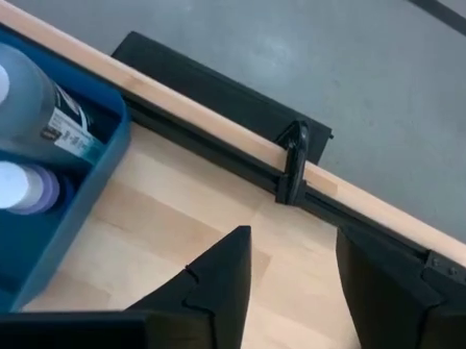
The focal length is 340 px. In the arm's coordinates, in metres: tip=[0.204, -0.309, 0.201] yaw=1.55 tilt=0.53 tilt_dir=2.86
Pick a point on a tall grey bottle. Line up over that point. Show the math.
Tall grey bottle: at (5, 107)
Where the gripper would land: (247, 239)
Gap right in the picture ≈ -0.124 m
Gap up in the picture ≈ 0.059 m
Picture right, in the arm's axes = (cos(yaw), sin(yaw)) = (cos(1.55), sin(1.55)) = (0.021, 1.000)
Picture up, in the arm's axes = (-sin(yaw), cos(yaw)) = (-1.000, 0.021)
Move = gap right × picture right + gap up × picture up = -0.124 × (0.021, 1.000) + 0.059 × (-1.000, 0.021) = (-0.062, -0.123) m
New position = tip + move = (0.204, -0.309) + (-0.062, -0.123) = (0.142, -0.432) m
Distance to move = √((-0.062)² + (-0.123)²) = 0.138 m
Lined up to begin with (within 0.02 m)? 0.138 ≥ 0.02, so no
